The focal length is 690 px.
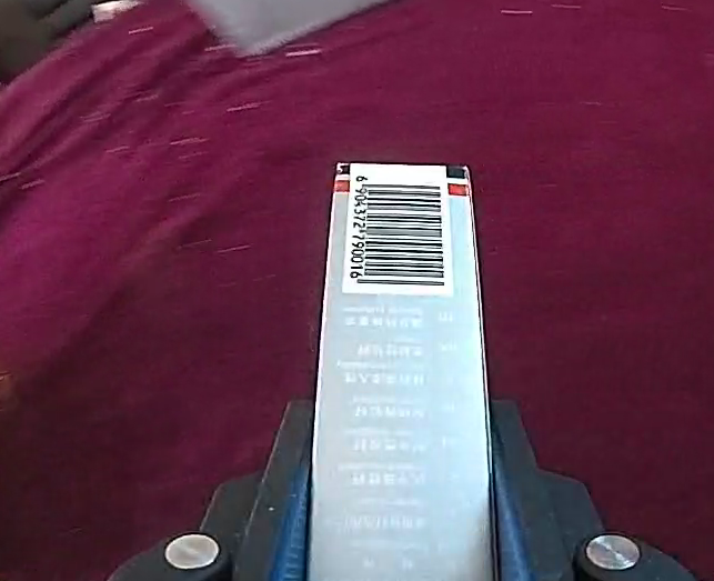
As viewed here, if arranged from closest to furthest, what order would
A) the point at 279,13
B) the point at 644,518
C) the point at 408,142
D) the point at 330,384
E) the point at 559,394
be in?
the point at 330,384
the point at 644,518
the point at 559,394
the point at 408,142
the point at 279,13

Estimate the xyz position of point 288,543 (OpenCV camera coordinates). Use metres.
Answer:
(-0.009, 0.033, 0.084)

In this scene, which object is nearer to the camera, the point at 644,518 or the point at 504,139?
the point at 644,518

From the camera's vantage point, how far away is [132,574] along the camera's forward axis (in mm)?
75

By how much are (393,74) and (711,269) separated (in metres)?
0.207

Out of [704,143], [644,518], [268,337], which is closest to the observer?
[644,518]

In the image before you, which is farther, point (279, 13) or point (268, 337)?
point (279, 13)

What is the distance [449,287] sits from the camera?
0.391ft

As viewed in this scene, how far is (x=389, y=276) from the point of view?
121mm

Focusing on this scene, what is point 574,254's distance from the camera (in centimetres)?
23.0

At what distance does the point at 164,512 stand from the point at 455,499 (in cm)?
18.8

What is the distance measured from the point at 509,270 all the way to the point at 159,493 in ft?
0.528

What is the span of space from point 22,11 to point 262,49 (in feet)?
4.566

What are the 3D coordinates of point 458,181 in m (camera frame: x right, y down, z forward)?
(0.020, -0.021, 0.132)

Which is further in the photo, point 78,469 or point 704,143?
point 78,469

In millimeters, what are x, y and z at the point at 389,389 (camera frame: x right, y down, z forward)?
(5, 16, 108)

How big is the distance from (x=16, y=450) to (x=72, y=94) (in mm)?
381

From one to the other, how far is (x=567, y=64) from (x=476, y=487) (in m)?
0.246

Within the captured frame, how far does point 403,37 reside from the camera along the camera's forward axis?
0.367 meters

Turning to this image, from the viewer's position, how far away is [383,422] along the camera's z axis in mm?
104

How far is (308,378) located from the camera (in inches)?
10.10

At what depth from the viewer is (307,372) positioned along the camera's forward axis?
25.8 centimetres

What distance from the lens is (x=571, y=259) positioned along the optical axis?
230 millimetres
